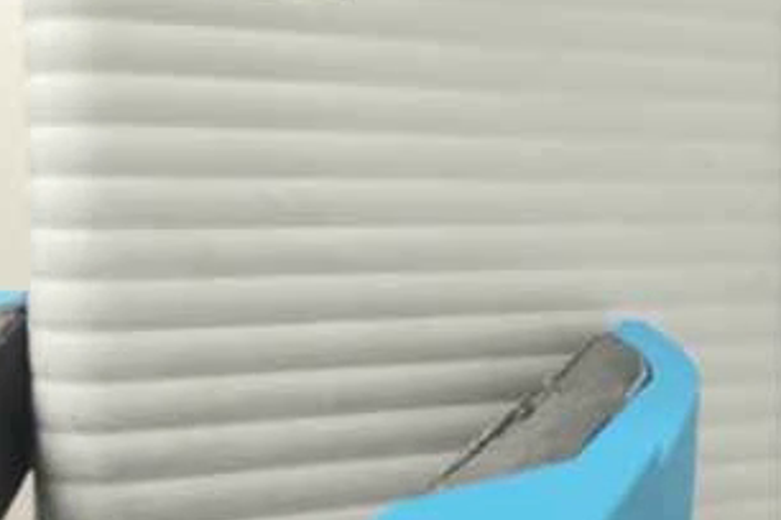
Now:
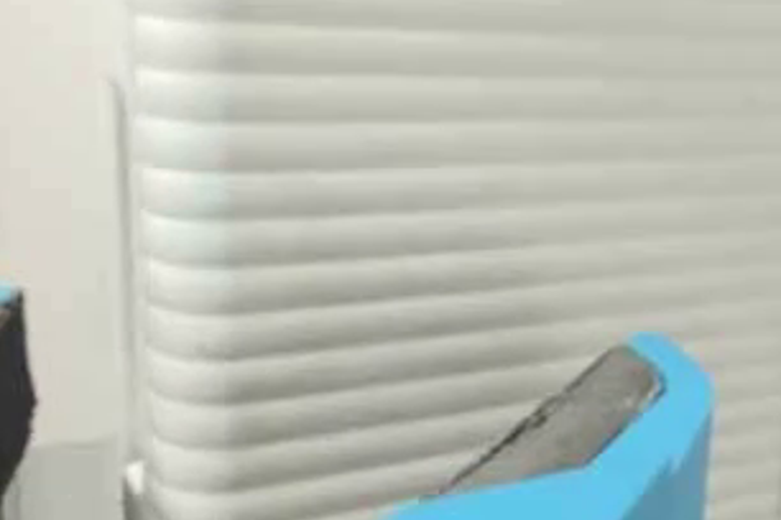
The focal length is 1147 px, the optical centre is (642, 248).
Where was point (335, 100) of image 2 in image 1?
[222, 153]
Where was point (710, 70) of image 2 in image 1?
[650, 129]
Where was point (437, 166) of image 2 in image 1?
[339, 225]
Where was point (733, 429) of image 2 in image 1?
out of view
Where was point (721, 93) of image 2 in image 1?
[664, 153]
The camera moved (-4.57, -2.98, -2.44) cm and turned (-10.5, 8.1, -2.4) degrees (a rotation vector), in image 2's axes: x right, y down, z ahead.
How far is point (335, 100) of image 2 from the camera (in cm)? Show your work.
In image 1: (222, 153)
Lens distortion: small
With the camera's turn undone = (222, 153) rotated by (10.5, -8.1, 2.4) degrees = (17, -102)
Parallax in x = 17 − 335 = -318 px
Pixels from centre = 17 − 642 = -625 px
Depth = (focal length × move right − pixels from centre × move ahead) ÷ parallax = (1147 × (-4.57) − (-625) × (-2.44)) ÷ (-318) = (-5241.79 − 1525) ÷ (-318) = -6766.79 ÷ (-318) = 21.3 cm
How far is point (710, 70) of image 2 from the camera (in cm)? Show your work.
In image 1: (650, 129)
Lens distortion: small
With the camera's turn undone = (650, 129) rotated by (10.5, -8.1, 2.4) degrees = (494, -96)
Parallax in x = 494 − 710 = -216 px
Pixels from centre = 494 − 642 = -148 px
Depth = (focal length × move right − pixels from centre × move ahead) ÷ parallax = (1147 × (-4.57) − (-148) × (-2.44)) ÷ (-216) = (-5241.79 − 361.12) ÷ (-216) = -5602.91 ÷ (-216) = 25.9 cm
